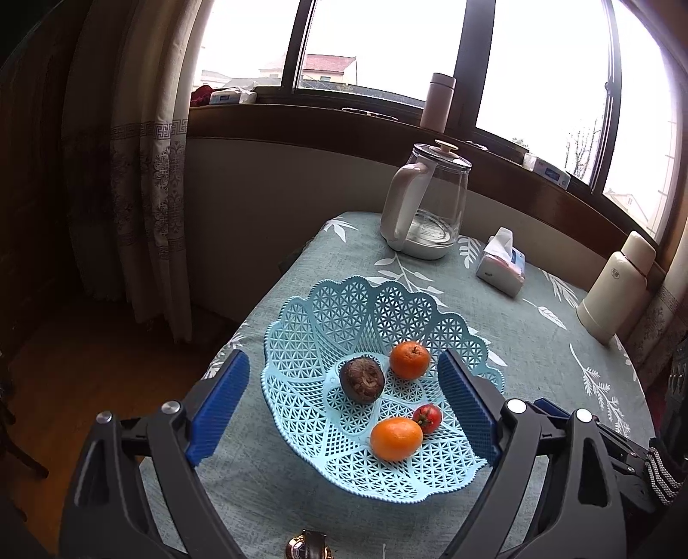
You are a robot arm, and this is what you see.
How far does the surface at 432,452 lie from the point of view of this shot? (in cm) 18.0 centimeters.
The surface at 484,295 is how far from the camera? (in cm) 39.4 centimeters.
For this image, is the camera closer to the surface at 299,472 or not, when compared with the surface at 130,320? Yes.
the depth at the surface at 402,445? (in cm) 16.3 centimeters.
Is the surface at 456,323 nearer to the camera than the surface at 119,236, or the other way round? The surface at 456,323.
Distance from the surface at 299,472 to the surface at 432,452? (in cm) 11.1 centimeters.
